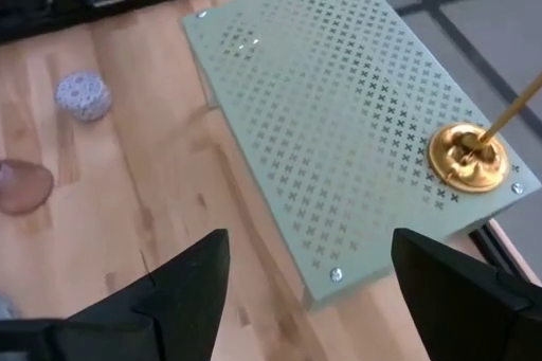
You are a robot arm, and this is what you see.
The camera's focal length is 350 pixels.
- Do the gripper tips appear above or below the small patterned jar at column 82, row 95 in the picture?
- below
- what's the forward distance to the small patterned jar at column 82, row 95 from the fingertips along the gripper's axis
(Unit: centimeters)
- about 35 cm
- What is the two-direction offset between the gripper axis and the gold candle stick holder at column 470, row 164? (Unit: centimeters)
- 14 cm right, then 2 cm down
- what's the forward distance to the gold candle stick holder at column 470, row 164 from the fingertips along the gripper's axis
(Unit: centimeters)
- about 17 cm
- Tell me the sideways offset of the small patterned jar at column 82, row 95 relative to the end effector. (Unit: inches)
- 11 in left
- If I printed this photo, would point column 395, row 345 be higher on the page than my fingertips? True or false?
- false
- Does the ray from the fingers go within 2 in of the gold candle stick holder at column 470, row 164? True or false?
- false
